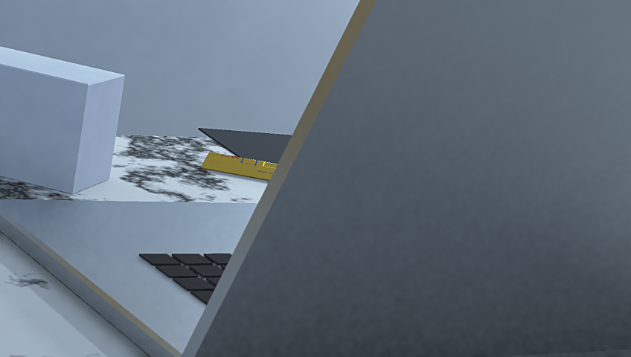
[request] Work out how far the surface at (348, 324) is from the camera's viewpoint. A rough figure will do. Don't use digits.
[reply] sixty-nine centimetres
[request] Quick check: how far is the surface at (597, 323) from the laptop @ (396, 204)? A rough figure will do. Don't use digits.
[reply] eighteen centimetres
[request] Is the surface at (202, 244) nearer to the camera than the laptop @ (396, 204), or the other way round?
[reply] the laptop @ (396, 204)
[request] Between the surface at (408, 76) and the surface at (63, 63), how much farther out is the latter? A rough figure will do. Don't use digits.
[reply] thirty-nine centimetres
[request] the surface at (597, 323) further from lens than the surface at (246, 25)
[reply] no
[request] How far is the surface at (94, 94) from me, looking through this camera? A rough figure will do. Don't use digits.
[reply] ninety-five centimetres
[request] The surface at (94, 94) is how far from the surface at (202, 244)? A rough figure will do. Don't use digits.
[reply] fifteen centimetres
